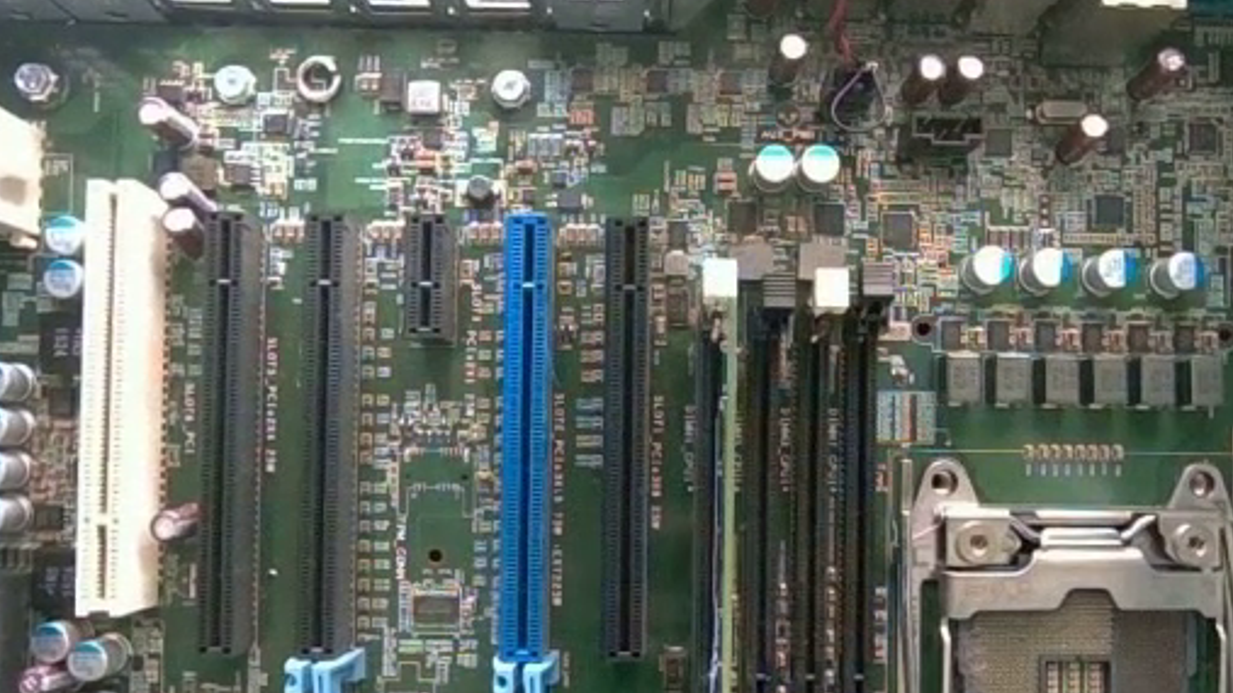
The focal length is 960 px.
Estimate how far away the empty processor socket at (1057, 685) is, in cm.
20.8
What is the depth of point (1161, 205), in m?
0.207
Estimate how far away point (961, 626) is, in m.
0.200
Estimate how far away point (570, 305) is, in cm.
20.3
